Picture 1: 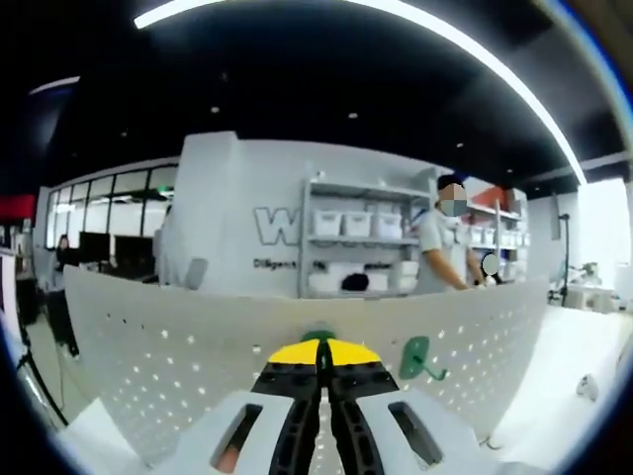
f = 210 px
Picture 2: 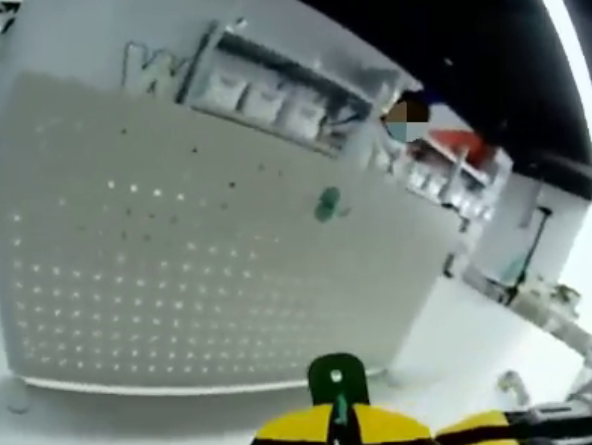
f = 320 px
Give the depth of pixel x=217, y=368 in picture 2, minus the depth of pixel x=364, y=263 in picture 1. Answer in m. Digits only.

-2.23

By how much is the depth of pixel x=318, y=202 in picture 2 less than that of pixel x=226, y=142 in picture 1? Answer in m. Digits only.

1.90

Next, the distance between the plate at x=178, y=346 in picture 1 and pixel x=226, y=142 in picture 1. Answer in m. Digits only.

2.79

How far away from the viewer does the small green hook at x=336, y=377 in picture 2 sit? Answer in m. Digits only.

0.12

